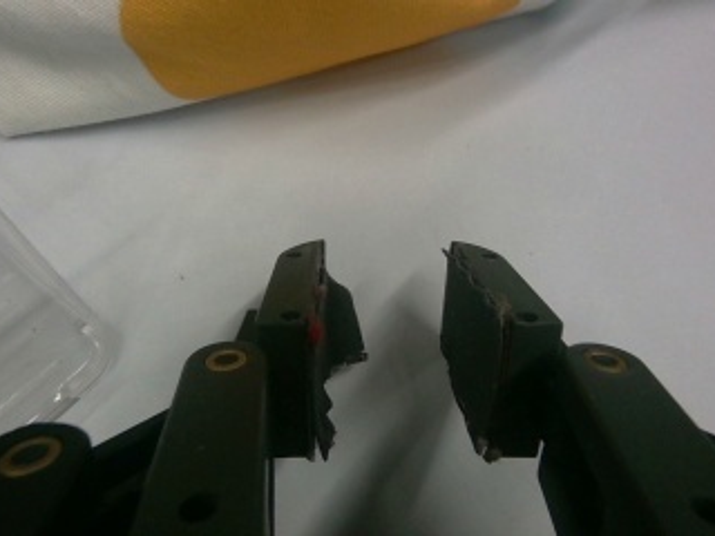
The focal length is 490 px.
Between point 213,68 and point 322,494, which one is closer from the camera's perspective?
point 322,494

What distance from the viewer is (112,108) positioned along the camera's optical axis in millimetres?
135

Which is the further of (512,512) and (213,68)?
(213,68)

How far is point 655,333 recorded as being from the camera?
114 mm

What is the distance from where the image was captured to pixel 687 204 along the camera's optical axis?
13.7 cm

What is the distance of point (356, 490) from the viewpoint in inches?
3.79

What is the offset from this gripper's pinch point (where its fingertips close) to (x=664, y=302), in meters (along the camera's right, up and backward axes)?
(0.068, -0.001, -0.005)

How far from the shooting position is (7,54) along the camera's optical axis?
12.7cm

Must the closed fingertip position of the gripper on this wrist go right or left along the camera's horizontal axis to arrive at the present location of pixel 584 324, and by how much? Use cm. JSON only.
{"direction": "right", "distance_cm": 4.7}

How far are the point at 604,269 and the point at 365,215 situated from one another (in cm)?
6.1

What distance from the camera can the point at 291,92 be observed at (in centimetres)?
15.3

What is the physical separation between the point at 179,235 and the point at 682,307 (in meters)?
0.13

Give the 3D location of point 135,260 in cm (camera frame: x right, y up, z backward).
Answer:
(-5.6, 0.2, -12.0)

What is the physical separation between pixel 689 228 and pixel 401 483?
10.3 centimetres

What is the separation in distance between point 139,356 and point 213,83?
0.08 metres

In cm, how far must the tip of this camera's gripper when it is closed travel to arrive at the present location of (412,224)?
2.4

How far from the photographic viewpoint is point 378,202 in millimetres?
129

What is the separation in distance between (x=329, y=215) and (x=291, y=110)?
4.2 centimetres

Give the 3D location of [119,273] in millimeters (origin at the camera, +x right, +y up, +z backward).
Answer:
(-58, -1, -115)

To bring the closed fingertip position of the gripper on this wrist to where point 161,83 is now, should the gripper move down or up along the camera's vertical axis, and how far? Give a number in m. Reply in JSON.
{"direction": "up", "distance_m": 0.058}

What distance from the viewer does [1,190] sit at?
125 millimetres

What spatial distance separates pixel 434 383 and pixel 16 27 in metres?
0.14

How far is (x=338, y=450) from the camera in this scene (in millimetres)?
100

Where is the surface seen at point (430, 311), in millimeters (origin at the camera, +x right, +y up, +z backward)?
(17, -10, -117)
